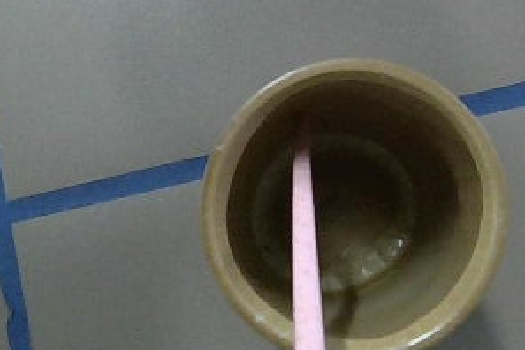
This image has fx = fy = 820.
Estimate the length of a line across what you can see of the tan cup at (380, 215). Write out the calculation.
Actual size ≈ 8.1 cm
Opposite edges: (206, 181), (503, 240)
Size in the image = √((503 - 206)² + (240 - 181)²) = 303 px
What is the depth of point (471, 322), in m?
0.335
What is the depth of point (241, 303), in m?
0.214
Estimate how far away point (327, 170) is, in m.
0.315
